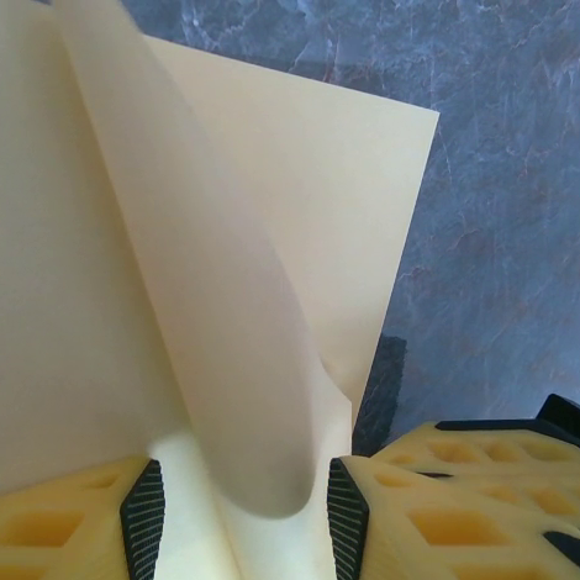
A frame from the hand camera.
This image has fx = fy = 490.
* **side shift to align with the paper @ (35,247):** left by 2.9 cm
